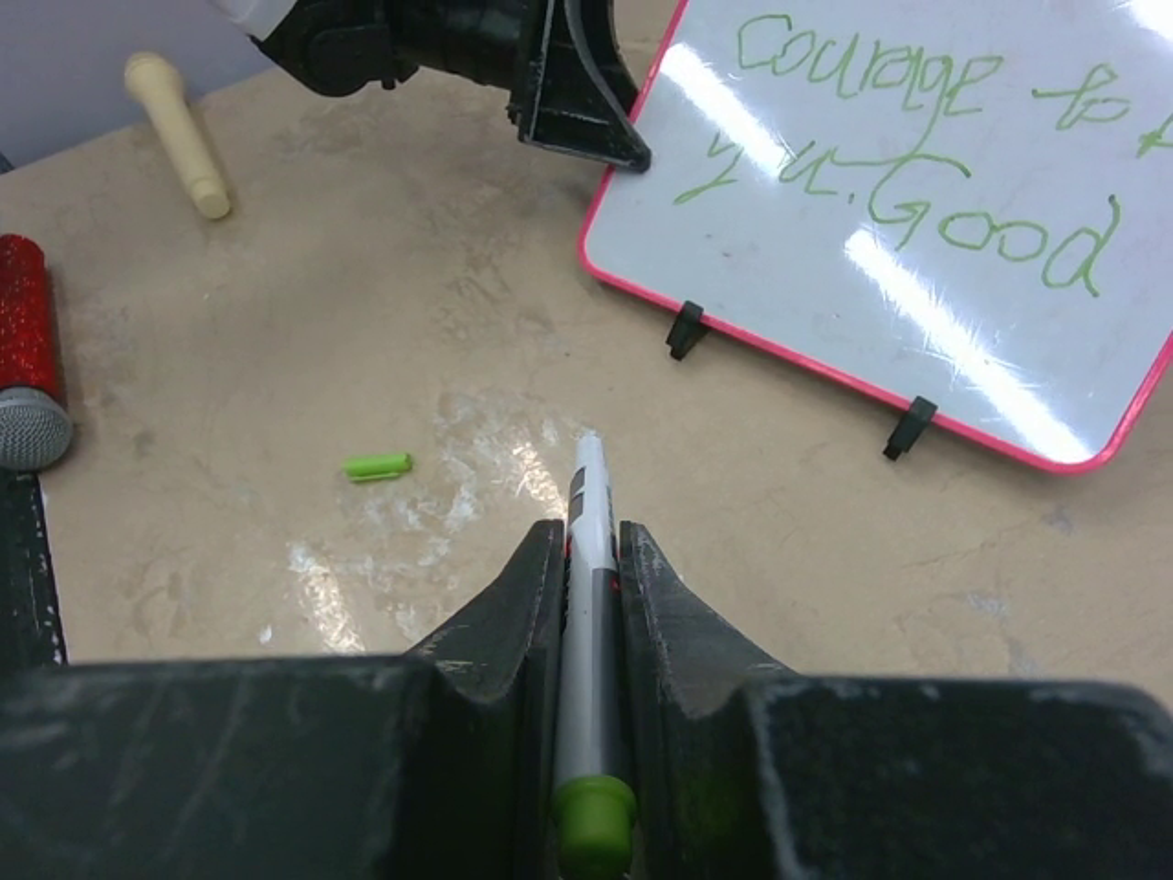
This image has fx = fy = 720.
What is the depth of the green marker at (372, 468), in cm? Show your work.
Real span ≈ 4.2 cm
Edge pixels: (345, 471), (413, 464)
Apparent span = √((413 - 345)² + (471 - 464)²) = 68 px
Depth = focal length × real span / apparent span = 720 × 4.2 / 68 = 44.5 cm
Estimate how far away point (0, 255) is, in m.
0.549
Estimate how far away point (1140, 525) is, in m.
0.393
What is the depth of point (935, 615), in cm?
37.9
